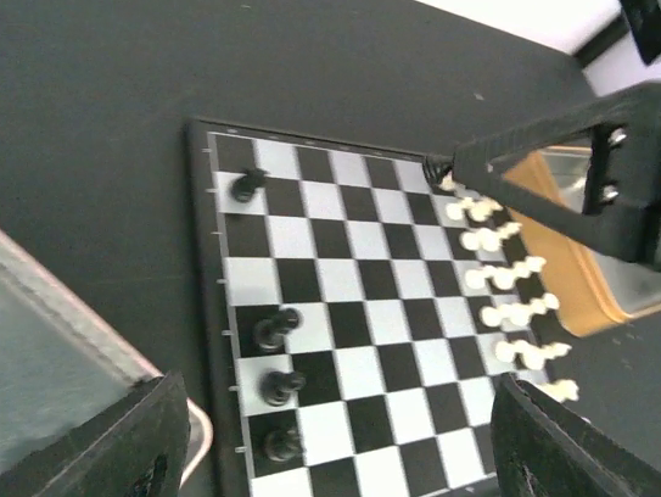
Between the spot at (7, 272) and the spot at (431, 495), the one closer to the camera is the spot at (7, 272).
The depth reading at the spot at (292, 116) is 40.1 centimeters.
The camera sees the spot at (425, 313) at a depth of 35.4 centimeters.
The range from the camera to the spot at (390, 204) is 38.7 centimeters.
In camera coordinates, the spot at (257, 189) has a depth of 33.1 centimeters.
